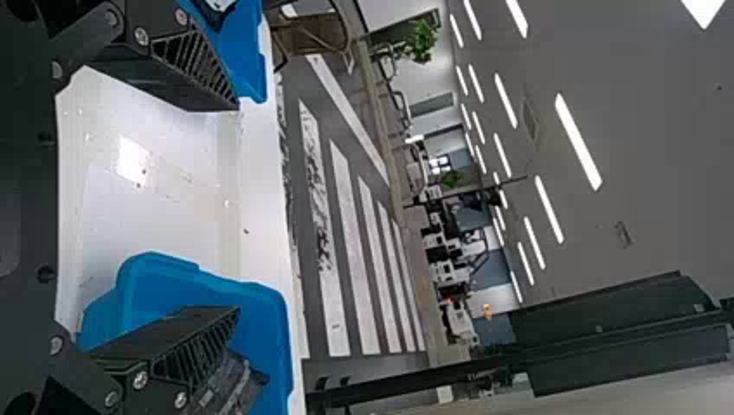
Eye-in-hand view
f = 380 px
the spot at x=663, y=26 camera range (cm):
258
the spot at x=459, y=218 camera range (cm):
781
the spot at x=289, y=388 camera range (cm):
45
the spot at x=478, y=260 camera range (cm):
854
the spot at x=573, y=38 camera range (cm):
393
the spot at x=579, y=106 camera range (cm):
424
